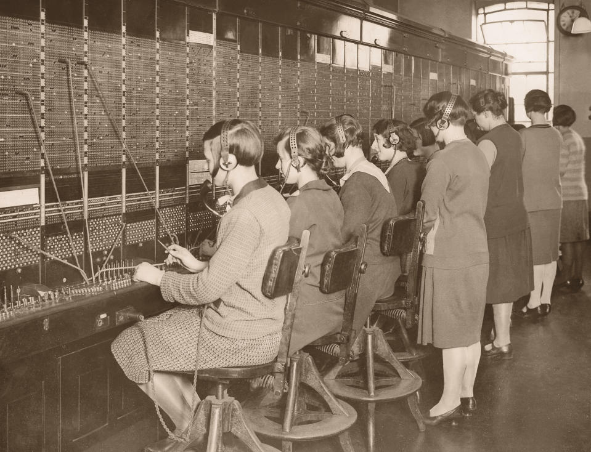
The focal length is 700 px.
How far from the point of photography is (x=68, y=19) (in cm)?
267

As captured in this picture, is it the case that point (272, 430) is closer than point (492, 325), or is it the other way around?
point (272, 430)

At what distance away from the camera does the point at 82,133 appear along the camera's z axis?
2783 millimetres

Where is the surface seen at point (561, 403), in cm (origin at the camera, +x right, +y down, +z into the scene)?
(136, 91, 361)

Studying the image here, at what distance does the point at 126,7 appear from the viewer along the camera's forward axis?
9.71 feet

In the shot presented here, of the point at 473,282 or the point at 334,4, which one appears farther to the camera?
the point at 334,4

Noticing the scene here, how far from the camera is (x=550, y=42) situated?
1002 cm

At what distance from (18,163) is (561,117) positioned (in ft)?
15.6

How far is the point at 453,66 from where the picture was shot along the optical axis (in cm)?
723

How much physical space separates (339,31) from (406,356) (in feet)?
7.83

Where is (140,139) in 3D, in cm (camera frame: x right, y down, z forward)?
(-68, -38, 309)

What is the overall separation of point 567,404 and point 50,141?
278 cm

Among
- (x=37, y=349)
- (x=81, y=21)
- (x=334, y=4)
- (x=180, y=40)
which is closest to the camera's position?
(x=37, y=349)

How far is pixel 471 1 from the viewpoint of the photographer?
395 inches

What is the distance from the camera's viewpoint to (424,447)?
309 centimetres

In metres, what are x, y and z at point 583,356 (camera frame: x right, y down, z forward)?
(1.80, 0.82, 4.40)

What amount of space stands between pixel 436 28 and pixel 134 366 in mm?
5153

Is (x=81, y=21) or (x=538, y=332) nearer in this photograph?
(x=81, y=21)

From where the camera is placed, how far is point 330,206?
2.84m

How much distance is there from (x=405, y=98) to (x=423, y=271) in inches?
123

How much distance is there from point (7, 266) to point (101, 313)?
40cm

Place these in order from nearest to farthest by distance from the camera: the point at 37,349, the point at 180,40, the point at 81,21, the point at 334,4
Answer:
the point at 37,349
the point at 81,21
the point at 180,40
the point at 334,4

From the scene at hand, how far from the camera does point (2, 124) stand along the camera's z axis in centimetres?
243
